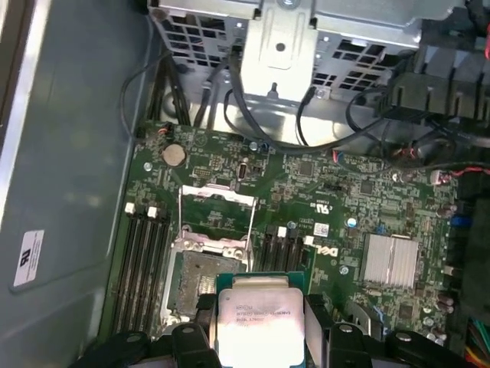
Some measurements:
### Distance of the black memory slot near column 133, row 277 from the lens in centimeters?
about 27.6 centimeters

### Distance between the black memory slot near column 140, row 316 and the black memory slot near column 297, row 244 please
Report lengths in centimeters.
about 15.6 centimeters

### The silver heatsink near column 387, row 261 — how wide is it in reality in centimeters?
about 4.6 centimeters

